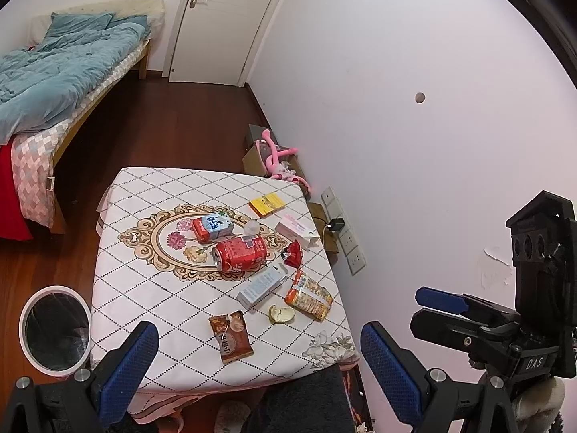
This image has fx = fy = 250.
So how long's the brown snack wrapper @ x=228, y=327? Report lengths in inches. Just the number. -> 3.5
What's farther from the viewpoint: the brown snack wrapper @ x=228, y=327 or the red aluminium drink can @ x=244, y=253? -> red aluminium drink can
